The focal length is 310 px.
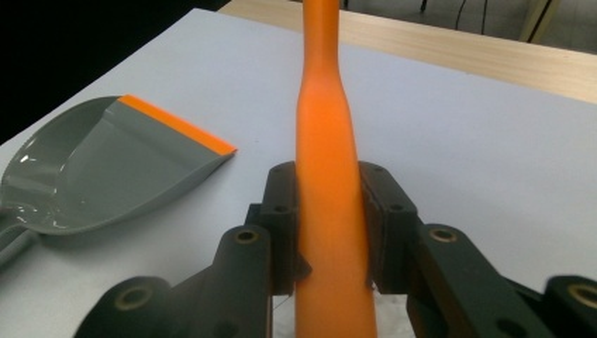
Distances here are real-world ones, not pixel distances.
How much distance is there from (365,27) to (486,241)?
31.2 cm

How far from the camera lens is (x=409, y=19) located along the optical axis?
4.913 feet

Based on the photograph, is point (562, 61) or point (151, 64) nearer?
point (562, 61)

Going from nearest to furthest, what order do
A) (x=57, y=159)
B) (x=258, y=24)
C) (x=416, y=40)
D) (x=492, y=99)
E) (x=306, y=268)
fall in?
(x=306, y=268)
(x=492, y=99)
(x=57, y=159)
(x=416, y=40)
(x=258, y=24)

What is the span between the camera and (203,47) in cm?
39.7

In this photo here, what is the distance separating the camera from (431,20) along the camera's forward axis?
1.458 meters

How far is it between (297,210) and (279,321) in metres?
0.135

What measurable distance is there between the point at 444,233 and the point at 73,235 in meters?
0.287

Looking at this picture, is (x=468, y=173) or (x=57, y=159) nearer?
(x=468, y=173)

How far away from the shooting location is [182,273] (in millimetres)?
218

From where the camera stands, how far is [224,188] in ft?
0.846

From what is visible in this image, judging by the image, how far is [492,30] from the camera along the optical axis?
1.295 metres

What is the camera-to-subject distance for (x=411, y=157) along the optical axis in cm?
24.8

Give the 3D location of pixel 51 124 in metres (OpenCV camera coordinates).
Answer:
(-0.245, -0.043, 0.302)

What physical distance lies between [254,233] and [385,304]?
14.6cm

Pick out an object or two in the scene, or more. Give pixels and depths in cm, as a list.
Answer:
- grey dustpan (90,175): 28.7 cm
- hand brush (327,141): 9.2 cm

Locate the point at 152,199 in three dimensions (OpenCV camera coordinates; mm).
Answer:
(-110, 23, 231)

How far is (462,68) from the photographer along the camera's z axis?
1.079 feet
